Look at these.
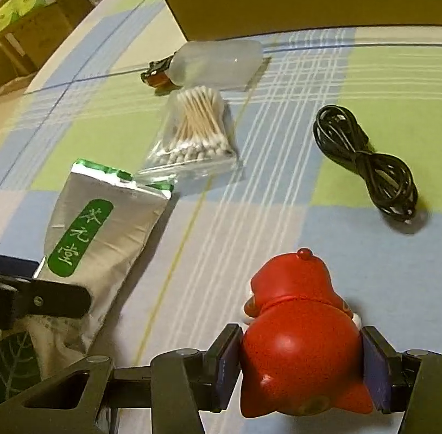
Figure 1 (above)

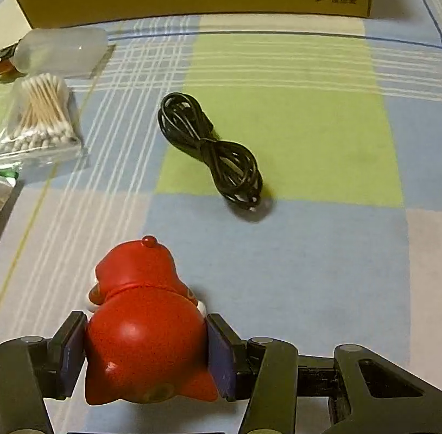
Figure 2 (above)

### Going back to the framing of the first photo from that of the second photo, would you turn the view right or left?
Left

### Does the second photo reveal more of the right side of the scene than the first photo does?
Yes

